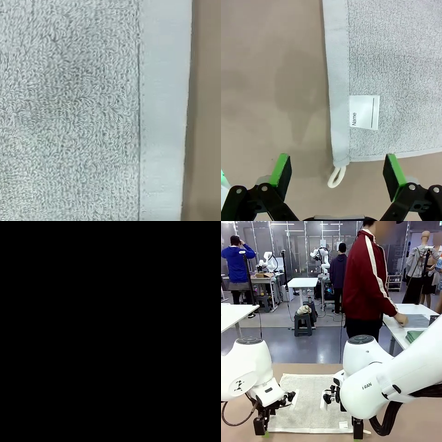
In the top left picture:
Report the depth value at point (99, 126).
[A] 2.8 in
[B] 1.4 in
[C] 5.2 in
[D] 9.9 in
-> C
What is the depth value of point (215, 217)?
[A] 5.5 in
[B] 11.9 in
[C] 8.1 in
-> A
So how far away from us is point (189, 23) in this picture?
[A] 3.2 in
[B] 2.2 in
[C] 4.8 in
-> C
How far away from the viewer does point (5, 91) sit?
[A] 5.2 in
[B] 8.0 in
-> A
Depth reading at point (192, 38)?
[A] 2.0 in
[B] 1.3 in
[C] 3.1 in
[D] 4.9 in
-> D
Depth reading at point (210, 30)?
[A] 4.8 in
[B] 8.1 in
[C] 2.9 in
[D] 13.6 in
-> A
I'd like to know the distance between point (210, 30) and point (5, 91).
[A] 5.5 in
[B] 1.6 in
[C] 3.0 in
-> C
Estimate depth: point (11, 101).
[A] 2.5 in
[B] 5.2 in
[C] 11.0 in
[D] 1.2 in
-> B
